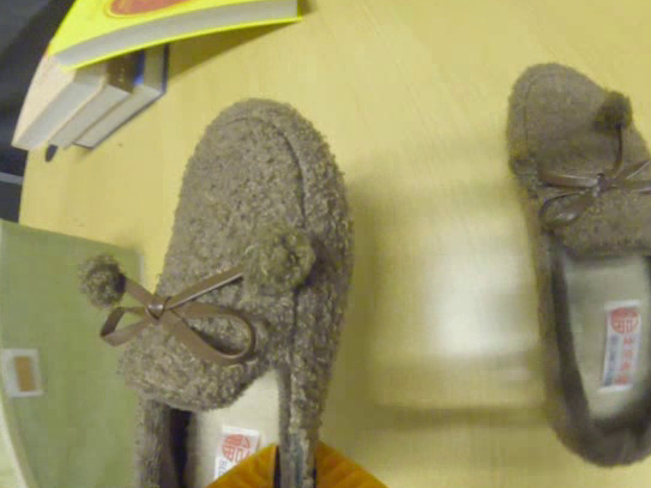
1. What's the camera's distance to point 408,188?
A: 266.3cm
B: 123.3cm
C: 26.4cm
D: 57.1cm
C
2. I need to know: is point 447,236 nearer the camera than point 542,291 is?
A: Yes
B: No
B
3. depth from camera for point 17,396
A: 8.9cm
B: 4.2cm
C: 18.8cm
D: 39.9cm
C
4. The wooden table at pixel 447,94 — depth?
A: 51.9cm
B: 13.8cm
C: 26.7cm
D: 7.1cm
C
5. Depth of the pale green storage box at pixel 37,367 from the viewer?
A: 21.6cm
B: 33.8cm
A
